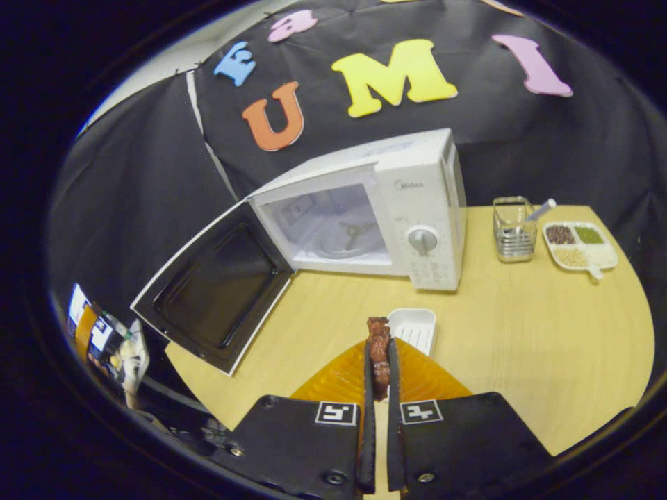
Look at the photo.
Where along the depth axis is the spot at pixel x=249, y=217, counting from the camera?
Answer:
approximately 47.1 centimeters
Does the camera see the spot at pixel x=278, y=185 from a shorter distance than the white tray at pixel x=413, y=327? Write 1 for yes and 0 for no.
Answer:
0
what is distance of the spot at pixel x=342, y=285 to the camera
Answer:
approximately 46.7 centimeters
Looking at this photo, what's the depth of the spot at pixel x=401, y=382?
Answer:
approximately 8.0 centimeters
